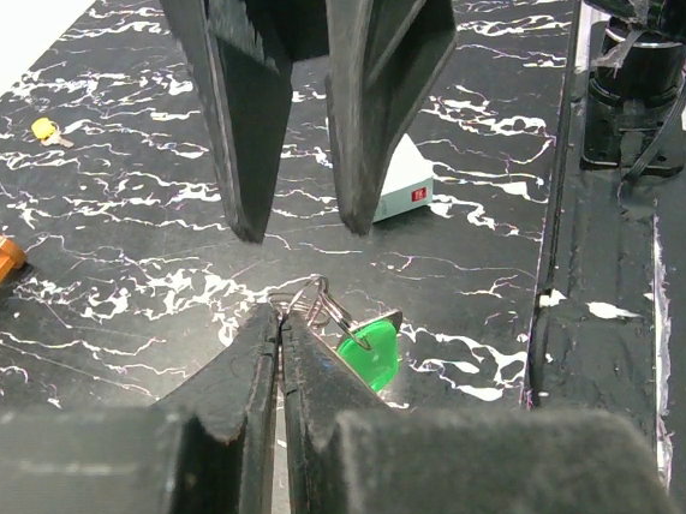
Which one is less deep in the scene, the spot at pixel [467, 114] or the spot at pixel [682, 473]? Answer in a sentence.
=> The spot at pixel [682, 473] is closest.
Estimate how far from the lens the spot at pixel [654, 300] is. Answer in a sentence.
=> Its depth is about 36.3 cm.
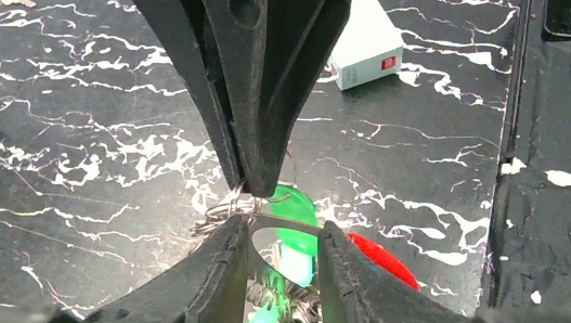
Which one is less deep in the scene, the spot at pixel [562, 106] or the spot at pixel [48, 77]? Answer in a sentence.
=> The spot at pixel [562, 106] is closest.
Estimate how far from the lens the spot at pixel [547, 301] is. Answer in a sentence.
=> Its depth is about 28.8 cm.
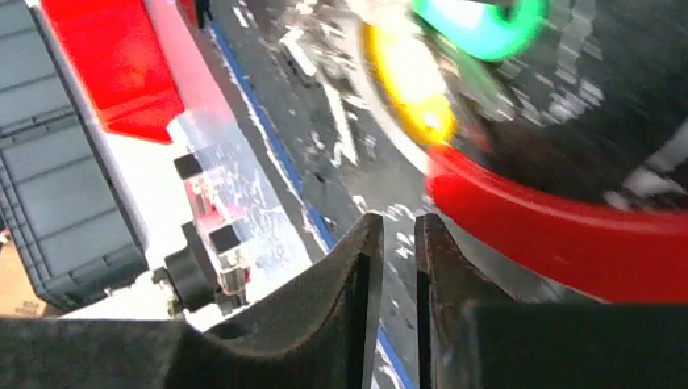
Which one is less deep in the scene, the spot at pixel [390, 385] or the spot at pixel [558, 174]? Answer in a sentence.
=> The spot at pixel [558, 174] is closest.
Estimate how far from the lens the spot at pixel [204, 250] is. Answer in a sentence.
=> Its depth is about 97.4 cm.
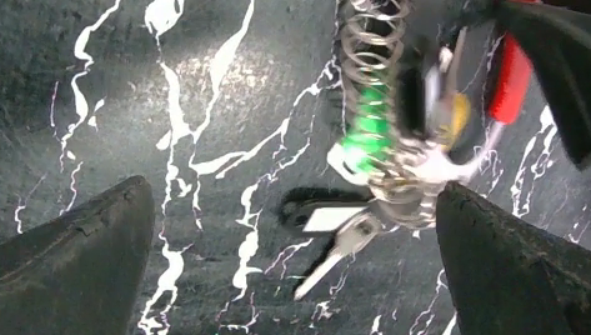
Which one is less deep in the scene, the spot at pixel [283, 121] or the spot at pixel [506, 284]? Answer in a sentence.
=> The spot at pixel [506, 284] is closest.
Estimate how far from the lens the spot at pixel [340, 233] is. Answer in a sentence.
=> Its depth is about 25.9 cm.
